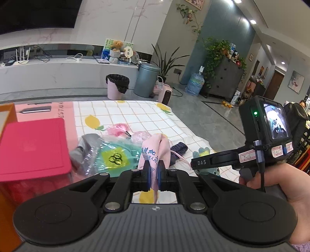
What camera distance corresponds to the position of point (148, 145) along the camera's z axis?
141 millimetres

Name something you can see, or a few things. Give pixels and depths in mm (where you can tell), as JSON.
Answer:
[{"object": "pink cloth", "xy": [155, 147], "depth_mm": 139}, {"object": "teal plush monster", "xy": [201, 152]}, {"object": "pink-lidded bin", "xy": [32, 147], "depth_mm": 141}]

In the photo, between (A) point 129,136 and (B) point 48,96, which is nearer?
(A) point 129,136

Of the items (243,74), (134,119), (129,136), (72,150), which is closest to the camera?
(72,150)

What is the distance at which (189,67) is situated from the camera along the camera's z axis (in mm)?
2421

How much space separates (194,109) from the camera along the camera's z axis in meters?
1.968

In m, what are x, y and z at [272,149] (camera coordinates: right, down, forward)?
(0.121, 0.022, 0.112)

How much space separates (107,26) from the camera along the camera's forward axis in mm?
1344

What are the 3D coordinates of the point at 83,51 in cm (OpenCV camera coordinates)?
(-87.7, -93.8, 142.1)

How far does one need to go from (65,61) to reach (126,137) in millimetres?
1409

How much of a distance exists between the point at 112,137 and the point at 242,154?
0.305 m

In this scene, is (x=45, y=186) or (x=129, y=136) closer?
(x=45, y=186)

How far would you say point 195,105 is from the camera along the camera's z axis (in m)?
2.155

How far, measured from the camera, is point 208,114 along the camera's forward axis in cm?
201.5

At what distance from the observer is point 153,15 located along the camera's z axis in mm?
1504

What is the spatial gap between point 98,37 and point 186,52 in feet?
4.810

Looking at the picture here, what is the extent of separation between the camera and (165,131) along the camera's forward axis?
0.486m

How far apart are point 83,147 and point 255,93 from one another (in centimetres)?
554.0
